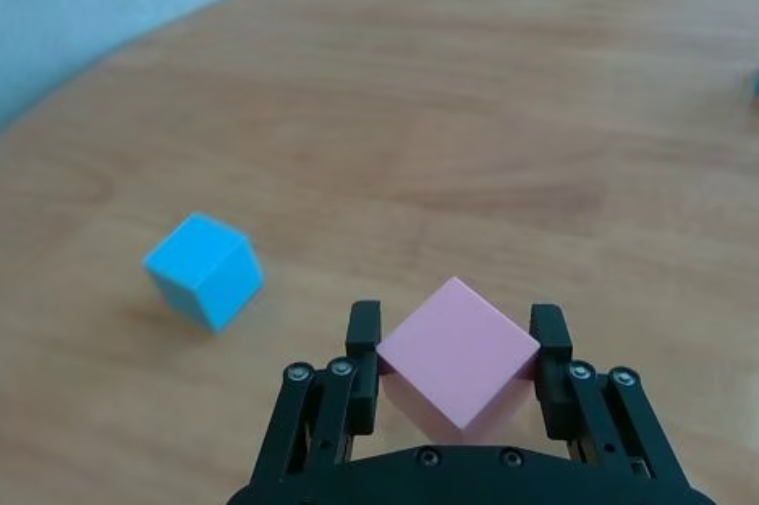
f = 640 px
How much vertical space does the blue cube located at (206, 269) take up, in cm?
3.1 cm
